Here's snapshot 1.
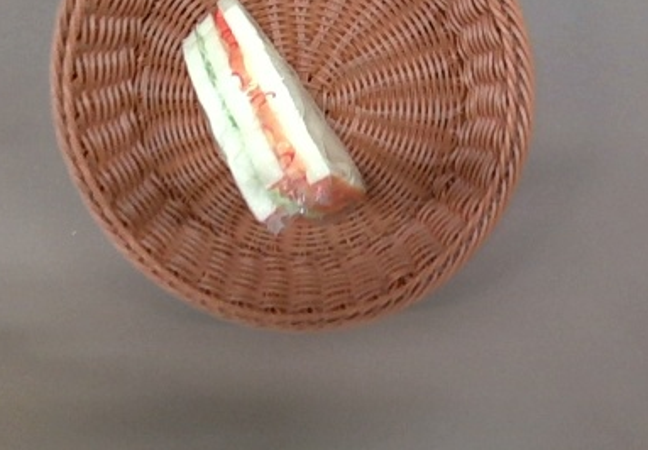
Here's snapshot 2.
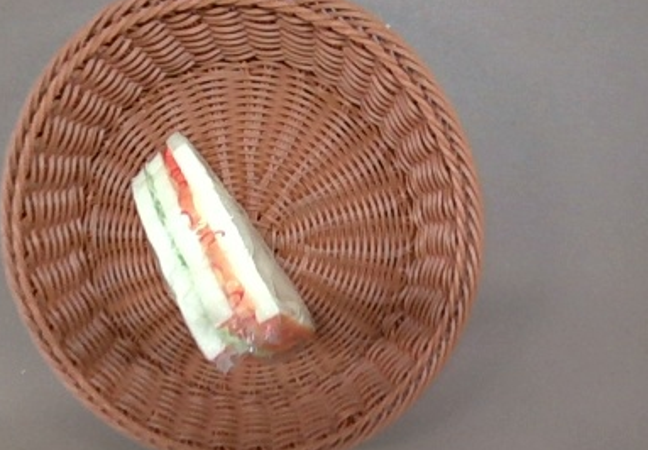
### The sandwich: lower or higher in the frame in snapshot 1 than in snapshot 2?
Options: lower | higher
higher

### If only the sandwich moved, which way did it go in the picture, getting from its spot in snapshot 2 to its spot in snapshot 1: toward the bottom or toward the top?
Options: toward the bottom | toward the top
toward the top

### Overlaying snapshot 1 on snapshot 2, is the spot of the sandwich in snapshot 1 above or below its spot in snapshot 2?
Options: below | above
above

